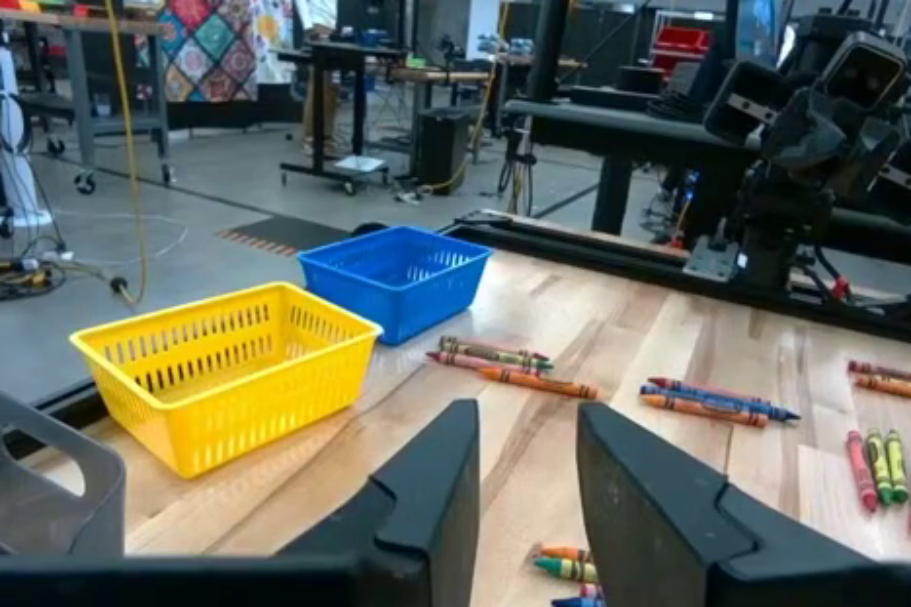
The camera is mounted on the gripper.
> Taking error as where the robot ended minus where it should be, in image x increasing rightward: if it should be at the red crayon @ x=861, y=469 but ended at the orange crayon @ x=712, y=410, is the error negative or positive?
negative
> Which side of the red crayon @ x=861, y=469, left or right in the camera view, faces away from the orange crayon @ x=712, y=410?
right
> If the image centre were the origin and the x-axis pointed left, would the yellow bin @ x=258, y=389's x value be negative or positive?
positive
